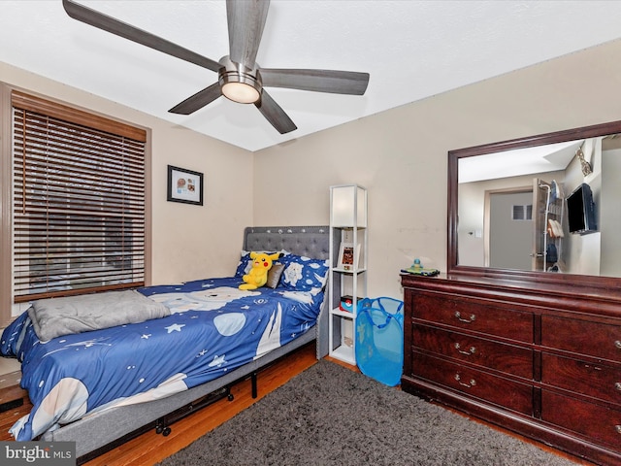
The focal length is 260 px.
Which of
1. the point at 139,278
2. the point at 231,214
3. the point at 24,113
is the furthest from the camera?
the point at 231,214

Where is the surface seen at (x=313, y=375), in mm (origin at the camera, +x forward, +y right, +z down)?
(2232, 29, 1202)

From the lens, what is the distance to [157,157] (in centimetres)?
281

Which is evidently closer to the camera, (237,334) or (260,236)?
(237,334)

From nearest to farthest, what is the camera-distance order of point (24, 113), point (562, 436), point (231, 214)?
1. point (562, 436)
2. point (24, 113)
3. point (231, 214)

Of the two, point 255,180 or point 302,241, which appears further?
point 255,180

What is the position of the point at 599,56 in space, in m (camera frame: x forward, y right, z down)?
(1.71, 1.87, -1.14)

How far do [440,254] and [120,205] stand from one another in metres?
3.00

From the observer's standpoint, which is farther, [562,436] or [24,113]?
[24,113]

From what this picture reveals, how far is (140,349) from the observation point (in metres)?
1.39

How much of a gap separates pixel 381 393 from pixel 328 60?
2469 mm

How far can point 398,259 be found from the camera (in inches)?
99.6

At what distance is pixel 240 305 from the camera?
211 cm

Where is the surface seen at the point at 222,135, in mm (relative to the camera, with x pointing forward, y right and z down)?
(3256, -1083, -1202)

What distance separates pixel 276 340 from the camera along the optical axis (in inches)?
84.5

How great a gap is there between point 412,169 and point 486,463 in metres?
2.09

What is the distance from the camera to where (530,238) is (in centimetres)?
189

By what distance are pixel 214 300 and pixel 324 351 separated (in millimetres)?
1185

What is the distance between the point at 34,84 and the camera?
2082 mm

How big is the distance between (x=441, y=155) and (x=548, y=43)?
2.95ft

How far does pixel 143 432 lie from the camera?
56.9 inches

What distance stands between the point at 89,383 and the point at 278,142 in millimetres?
2986

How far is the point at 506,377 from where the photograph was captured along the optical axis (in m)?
1.62
